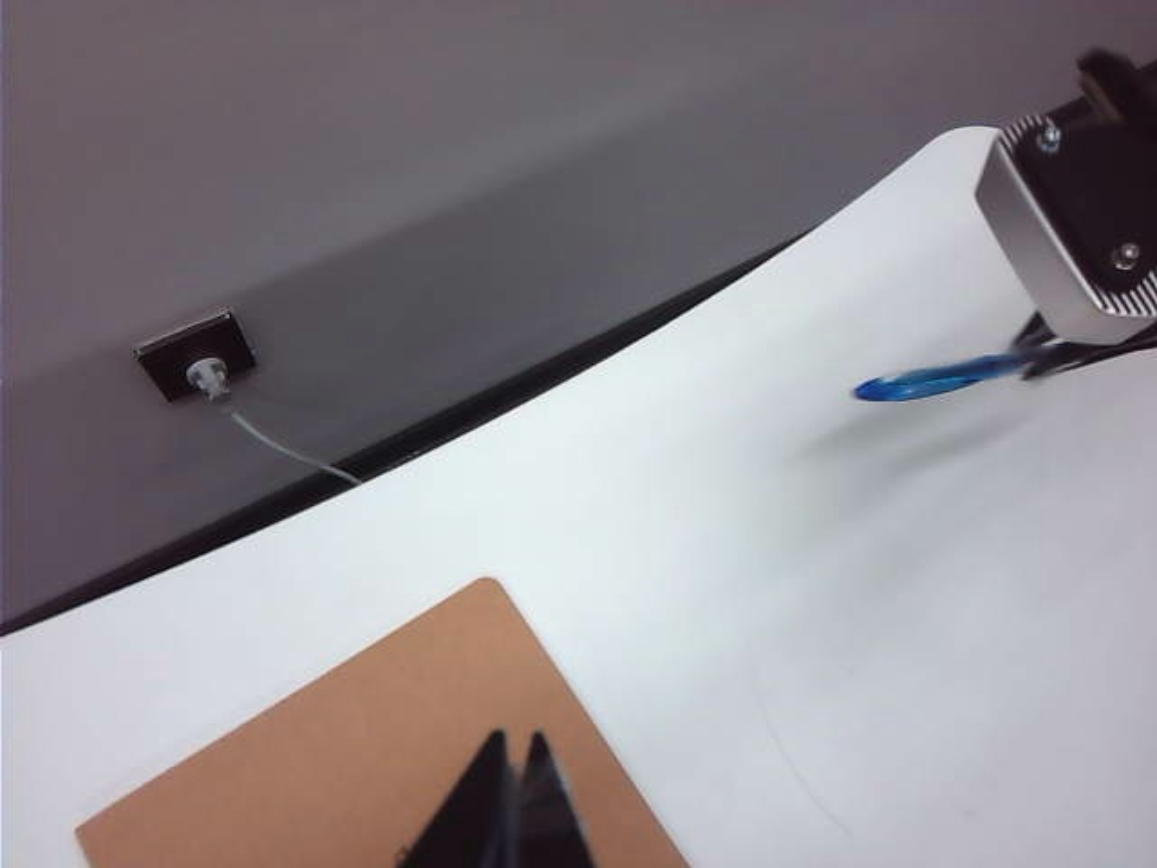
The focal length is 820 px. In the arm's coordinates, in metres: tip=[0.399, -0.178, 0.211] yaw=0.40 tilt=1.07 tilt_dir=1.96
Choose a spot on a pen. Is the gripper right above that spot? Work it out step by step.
Pen: pixel (940, 380)
Spot straight below the gripper: below the picture
Error right in the picture ~ 0.149 m
Error up in the picture ~ 0.179 m
Picture right, in the arm's axes = (cos(yaw), sin(yaw)) = (cos(0.40), sin(0.40)) = (0.921, 0.389)
Picture up, in the arm's axes = (-sin(yaw), cos(yaw)) = (-0.389, 0.921)
Move = error right * picture right + error up * picture up = 0.149 * (0.921, 0.389) + 0.179 * (-0.389, 0.921) = (0.068, 0.223) m
Goal = tip + move = (0.399, -0.178) + (0.068, 0.223) = (0.467, 0.045) m
Distance to move = sqrt(0.068**2 + 0.223**2) = 0.233 m
Lined up (within 0.02 m)? 0.233 >= 0.02, so no
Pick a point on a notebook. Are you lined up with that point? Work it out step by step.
Notebook: pixel (308, 758)
Spot straight below the gripper: below the picture
Error right in the picture ~ -0.097 m
Error up in the picture ~ 0.044 m
Picture right, in the arm's axes = (cos(yaw), sin(yaw)) = (cos(0.40), sin(0.40)) = (0.921, 0.389)
Picture up, in the arm's axes = (-sin(yaw), cos(yaw)) = (-0.389, 0.921)
Move = error right * picture right + error up * picture up = -0.097 * (0.921, 0.389) + 0.044 * (-0.389, 0.921) = (-0.106, 0.003) m
Goal = tip + move = (0.399, -0.178) + (-0.106, 0.003) = (0.293, -0.175) m
Distance to move = sqrt((-0.106)**2 + 0.003**2) = 0.106 m
Lined up (within 0.02 m)? 0.106 >= 0.02, so no
